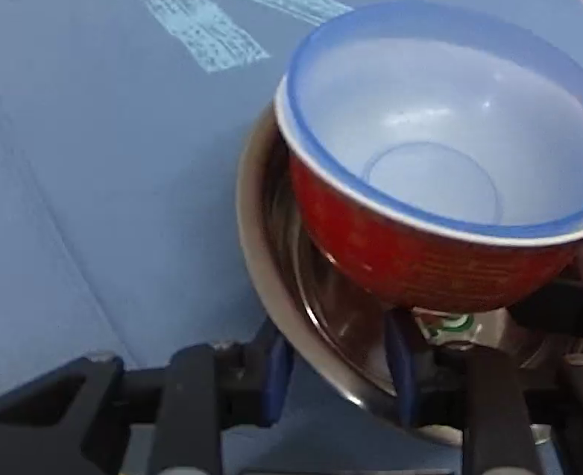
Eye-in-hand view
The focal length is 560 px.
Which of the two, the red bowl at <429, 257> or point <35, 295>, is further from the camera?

point <35, 295>

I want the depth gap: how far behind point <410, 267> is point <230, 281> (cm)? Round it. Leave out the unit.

6

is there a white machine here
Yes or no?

no

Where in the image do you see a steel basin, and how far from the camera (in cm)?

<288, 309>, 14 cm

